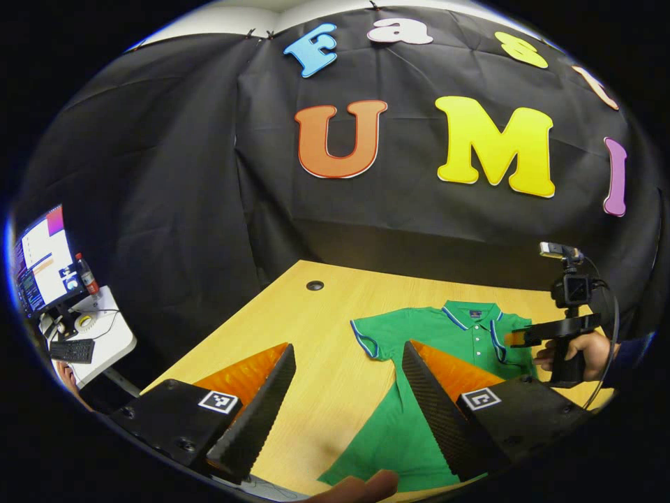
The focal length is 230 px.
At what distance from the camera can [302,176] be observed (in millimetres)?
703

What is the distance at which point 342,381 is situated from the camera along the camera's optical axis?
33.1cm

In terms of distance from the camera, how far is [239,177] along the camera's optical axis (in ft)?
2.538

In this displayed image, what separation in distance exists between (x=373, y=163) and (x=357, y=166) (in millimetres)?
48

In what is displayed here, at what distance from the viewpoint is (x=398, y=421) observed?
23.5 centimetres

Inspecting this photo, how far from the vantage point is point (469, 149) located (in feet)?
1.495

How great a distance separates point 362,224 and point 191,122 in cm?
74.8

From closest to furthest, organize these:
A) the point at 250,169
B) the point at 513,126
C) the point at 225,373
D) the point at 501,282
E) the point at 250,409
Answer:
the point at 250,409, the point at 225,373, the point at 513,126, the point at 501,282, the point at 250,169

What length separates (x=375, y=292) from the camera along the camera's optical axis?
1.946 feet

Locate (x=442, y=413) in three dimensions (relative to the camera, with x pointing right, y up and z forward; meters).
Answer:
(0.046, -0.083, 0.065)

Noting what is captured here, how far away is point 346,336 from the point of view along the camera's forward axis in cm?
44.6

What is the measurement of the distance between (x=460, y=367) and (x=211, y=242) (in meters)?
0.841

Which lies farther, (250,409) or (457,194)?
(457,194)

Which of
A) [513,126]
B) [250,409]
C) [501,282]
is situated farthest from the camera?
[501,282]

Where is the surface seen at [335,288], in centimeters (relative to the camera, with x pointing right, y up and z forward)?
(0.0, -11.7, 62.1)

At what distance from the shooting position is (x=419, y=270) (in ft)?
2.120

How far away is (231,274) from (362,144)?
717mm

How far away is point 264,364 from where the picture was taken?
0.111 meters

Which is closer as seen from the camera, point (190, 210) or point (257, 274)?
point (190, 210)

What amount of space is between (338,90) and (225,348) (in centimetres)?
87.2

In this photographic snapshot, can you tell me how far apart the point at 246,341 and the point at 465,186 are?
2.275 ft

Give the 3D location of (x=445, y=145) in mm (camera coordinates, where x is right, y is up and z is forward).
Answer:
(289, 326, 482)

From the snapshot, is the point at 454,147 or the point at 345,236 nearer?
the point at 454,147
